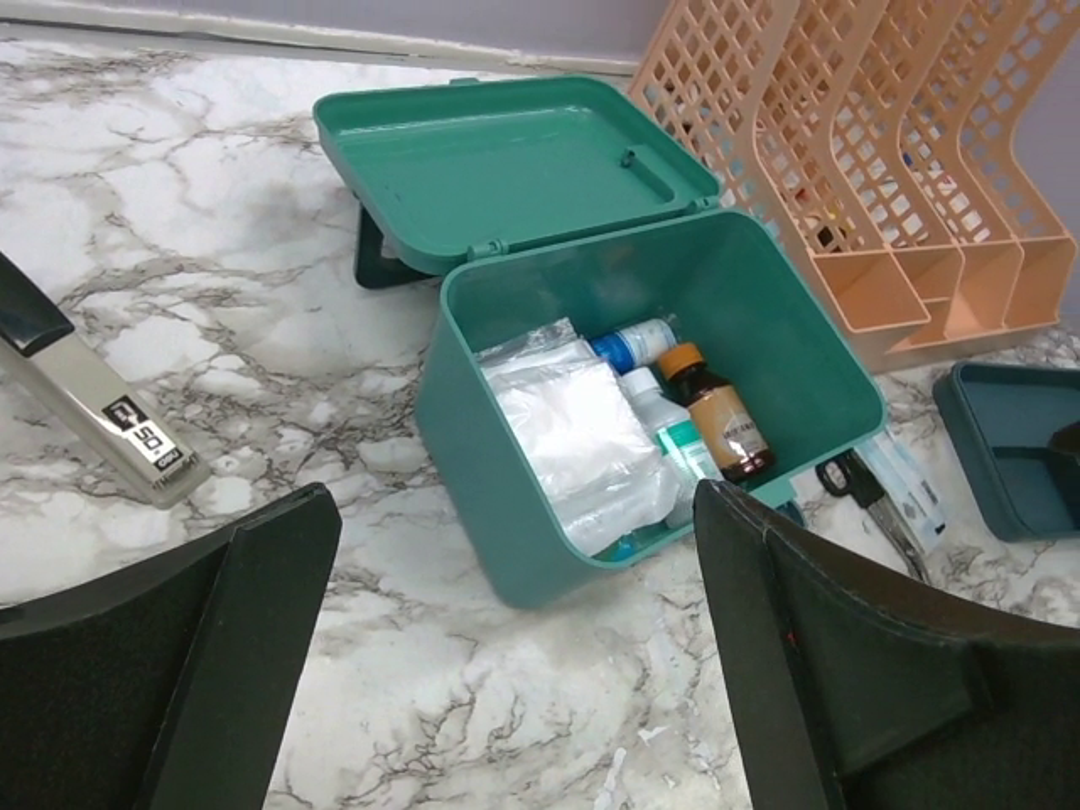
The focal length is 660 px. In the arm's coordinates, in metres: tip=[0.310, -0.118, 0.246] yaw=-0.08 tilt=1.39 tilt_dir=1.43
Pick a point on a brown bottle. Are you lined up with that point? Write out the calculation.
Brown bottle: at (726, 427)
Spot straight below the gripper: (392, 656)
Gap right in the picture ≈ 0.190 m
Gap up in the picture ≈ 0.140 m
Picture right, in the arm's axes = (cos(yaw), sin(yaw)) = (cos(-0.08), sin(-0.08)) = (0.997, -0.080)
Picture up, in the arm's axes = (-sin(yaw), cos(yaw)) = (0.080, 0.997)
Move = gap right · picture right + gap up · picture up = 0.190 · (0.997, -0.080) + 0.140 · (0.080, 0.997) = (0.201, 0.124) m
Target = tip + move = (0.310, -0.118) + (0.201, 0.124) = (0.511, 0.006) m
Length of the move = √(0.201² + 0.124²) = 0.236 m
Lined up (within 0.02 m)? 0.236 ≥ 0.02, so no
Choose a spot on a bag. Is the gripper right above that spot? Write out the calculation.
Bag: at (574, 431)
Spot straight below the gripper: (392, 656)
Gap right in the picture ≈ 0.070 m
Gap up in the picture ≈ 0.098 m
Picture right, in the arm's axes = (cos(yaw), sin(yaw)) = (cos(-0.08), sin(-0.08)) = (0.997, -0.080)
Picture up, in the arm's axes = (-sin(yaw), cos(yaw)) = (0.080, 0.997)
Move = gap right · picture right + gap up · picture up = 0.070 · (0.997, -0.080) + 0.098 · (0.080, 0.997) = (0.078, 0.092) m
Target = tip + move = (0.310, -0.118) + (0.078, 0.092) = (0.388, -0.026) m
Length of the move = √(0.078² + 0.092²) = 0.121 m
Lined up (within 0.02 m)? 0.121 ≥ 0.02, so no
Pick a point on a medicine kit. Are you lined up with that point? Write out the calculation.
Medicine kit: at (508, 490)
Spot straight below the gripper: (392, 656)
Gap right in the picture ≈ 0.034 m
Gap up in the picture ≈ 0.058 m
Picture right, in the arm's axes = (cos(yaw), sin(yaw)) = (cos(-0.08), sin(-0.08)) = (0.997, -0.080)
Picture up, in the arm's axes = (-sin(yaw), cos(yaw)) = (0.080, 0.997)
Move = gap right · picture right + gap up · picture up = 0.034 · (0.997, -0.080) + 0.058 · (0.080, 0.997) = (0.039, 0.055) m
Target = tip + move = (0.310, -0.118) + (0.039, 0.055) = (0.349, -0.063) m
Length of the move = √(0.039² + 0.055²) = 0.067 m
Lined up (within 0.02 m)? 0.067 ≥ 0.02, so no
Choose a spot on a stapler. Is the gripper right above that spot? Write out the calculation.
Stapler: at (102, 424)
Spot straight below the gripper: (392, 656)
Gap right in the picture ≈ -0.150 m
Gap up in the picture ≈ 0.090 m
Picture right, in the arm's axes = (cos(yaw), sin(yaw)) = (cos(-0.08), sin(-0.08)) = (0.997, -0.080)
Picture up, in the arm's axes = (-sin(yaw), cos(yaw)) = (0.080, 0.997)
Move = gap right · picture right + gap up · picture up = -0.150 · (0.997, -0.080) + 0.090 · (0.080, 0.997) = (-0.142, 0.102) m
Target = tip + move = (0.310, -0.118) + (-0.142, 0.102) = (0.168, -0.016) m
Length of the move = √((-0.142)² + 0.102²) = 0.175 m
Lined up (within 0.02 m)? 0.175 ≥ 0.02, so no
